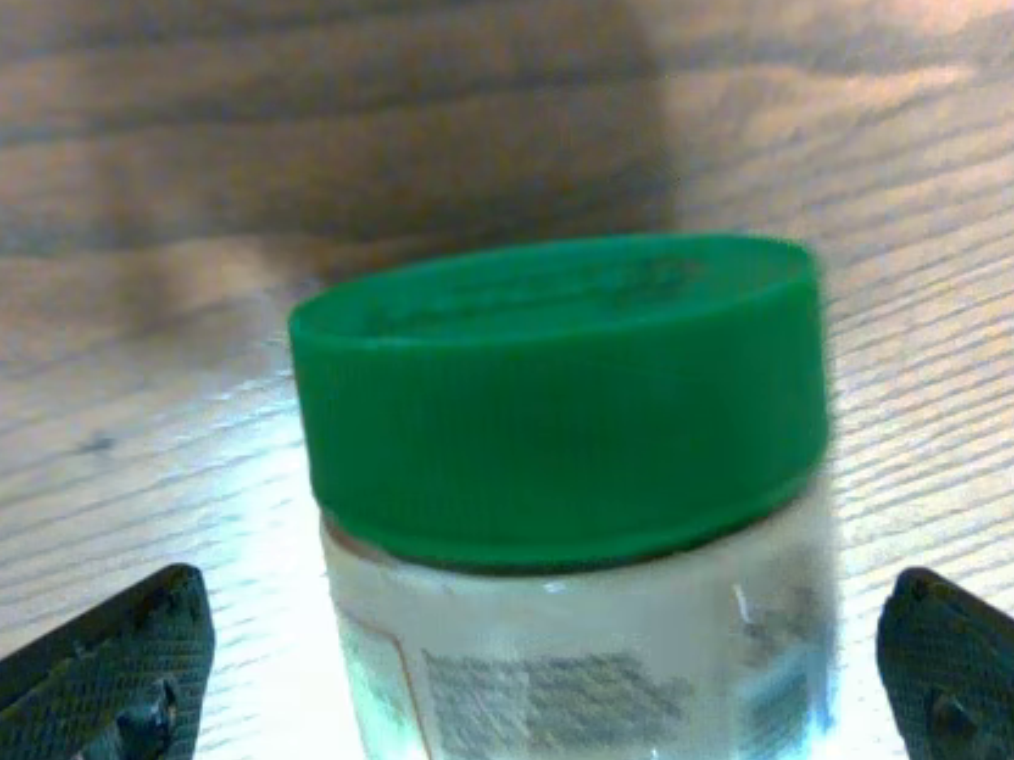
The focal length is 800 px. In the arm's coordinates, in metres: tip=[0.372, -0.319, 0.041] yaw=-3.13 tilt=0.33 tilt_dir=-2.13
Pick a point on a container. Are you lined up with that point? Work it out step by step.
Container: at (564, 390)
Where the gripper would land: (532, 611)
Gap right in the picture: about -0.001 m
Gap up in the picture: about 0.032 m
Picture right, in the arm's axes = (cos(yaw), sin(yaw)) = (cos(-3.13), sin(-3.13)) = (-1.000, -0.012)
Picture up, in the arm's axes = (-sin(yaw), cos(yaw)) = (0.012, -1.000)
Move = gap right * picture right + gap up * picture up = -0.001 * (-1.000, -0.012) + 0.032 * (0.012, -1.000) = (0.001, -0.032) m
New position = tip + move = (0.372, -0.319) + (0.001, -0.032) = (0.373, -0.351) m
Distance to move = sqrt(0.001^2 + (-0.032)^2) = 0.032 m
Lined up (within 0.02 m)? 0.032 >= 0.02, so no
